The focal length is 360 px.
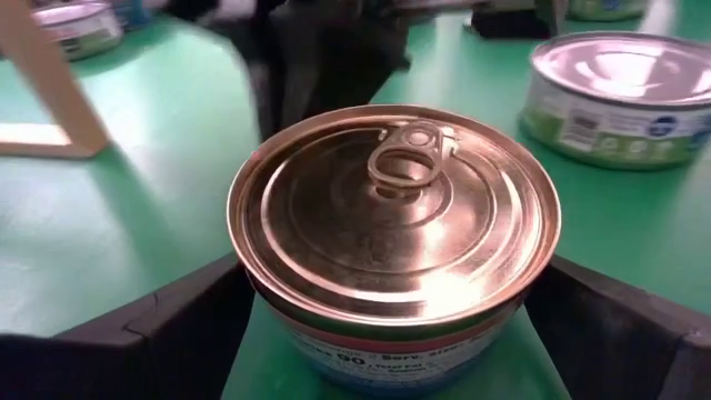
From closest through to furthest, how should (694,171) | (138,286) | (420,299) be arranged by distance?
(420,299)
(138,286)
(694,171)

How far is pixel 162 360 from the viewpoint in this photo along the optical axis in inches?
2.49

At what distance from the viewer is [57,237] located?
16.0 cm

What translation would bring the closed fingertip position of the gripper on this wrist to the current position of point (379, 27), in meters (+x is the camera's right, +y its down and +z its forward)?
(-0.002, -0.084, 0.023)

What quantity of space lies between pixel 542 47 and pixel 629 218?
10.3cm

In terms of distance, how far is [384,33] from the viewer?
5.34 inches

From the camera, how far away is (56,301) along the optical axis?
0.134 metres

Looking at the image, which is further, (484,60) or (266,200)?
(484,60)

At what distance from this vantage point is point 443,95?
22.8 centimetres

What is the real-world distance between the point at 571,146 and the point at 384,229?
0.129 m

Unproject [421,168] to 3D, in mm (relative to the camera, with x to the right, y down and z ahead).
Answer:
(17, -10, 98)

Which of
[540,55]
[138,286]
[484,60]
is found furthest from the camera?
[484,60]

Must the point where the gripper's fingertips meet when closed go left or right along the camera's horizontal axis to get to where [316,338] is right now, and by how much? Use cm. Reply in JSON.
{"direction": "left", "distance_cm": 1.9}

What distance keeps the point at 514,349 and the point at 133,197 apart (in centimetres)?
17.9

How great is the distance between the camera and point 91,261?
147 mm

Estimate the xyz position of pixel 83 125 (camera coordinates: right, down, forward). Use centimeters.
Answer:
(-15.5, -4.4, 20.1)

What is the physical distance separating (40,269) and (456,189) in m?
0.168

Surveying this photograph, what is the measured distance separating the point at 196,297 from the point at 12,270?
0.132m

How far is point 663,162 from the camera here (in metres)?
0.156

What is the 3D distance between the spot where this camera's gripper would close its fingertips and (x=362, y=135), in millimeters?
41

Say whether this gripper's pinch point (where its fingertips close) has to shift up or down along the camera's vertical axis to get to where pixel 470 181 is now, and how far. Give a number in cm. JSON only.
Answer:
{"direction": "up", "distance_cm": 2.5}

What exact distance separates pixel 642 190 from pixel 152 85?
1.060ft

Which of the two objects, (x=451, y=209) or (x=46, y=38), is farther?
(x=46, y=38)

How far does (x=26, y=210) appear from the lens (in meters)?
0.176

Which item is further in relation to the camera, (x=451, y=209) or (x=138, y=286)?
(x=138, y=286)

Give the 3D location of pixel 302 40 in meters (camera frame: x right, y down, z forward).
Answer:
(-0.019, -0.056, 0.123)

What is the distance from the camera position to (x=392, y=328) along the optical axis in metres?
0.066
